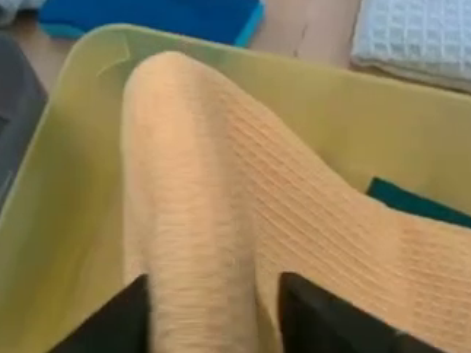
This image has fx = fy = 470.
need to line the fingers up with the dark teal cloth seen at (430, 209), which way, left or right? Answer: right
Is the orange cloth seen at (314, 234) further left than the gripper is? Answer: no
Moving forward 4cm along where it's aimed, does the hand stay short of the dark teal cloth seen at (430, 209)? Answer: yes
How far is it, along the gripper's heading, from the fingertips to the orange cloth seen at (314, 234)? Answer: around 0.037m
